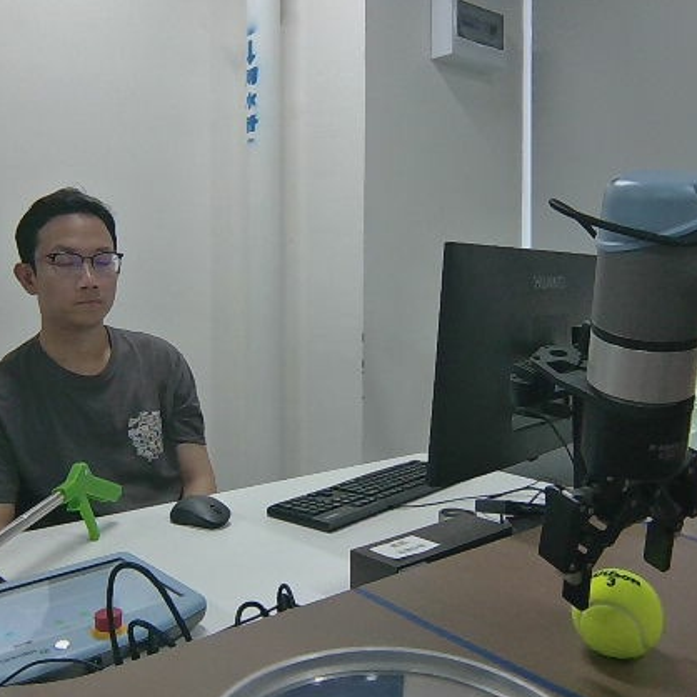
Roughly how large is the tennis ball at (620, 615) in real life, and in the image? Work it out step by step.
Real span ≈ 6.8 cm
Edges: (598, 653), (642, 579)
Apparent span = √((642 - 598)² + (653 - 579)²) = 86 px
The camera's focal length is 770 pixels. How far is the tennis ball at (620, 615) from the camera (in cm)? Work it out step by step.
Depth = focal length · real span / apparent span = 770 · 6.8 / 86 = 60.9 cm
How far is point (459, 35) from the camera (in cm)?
257.3
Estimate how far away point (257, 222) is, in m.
2.544
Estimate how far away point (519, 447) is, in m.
1.150
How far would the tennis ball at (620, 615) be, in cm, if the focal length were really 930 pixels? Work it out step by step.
Depth = focal length · real span / apparent span = 930 · 6.8 / 86 = 73.5 cm
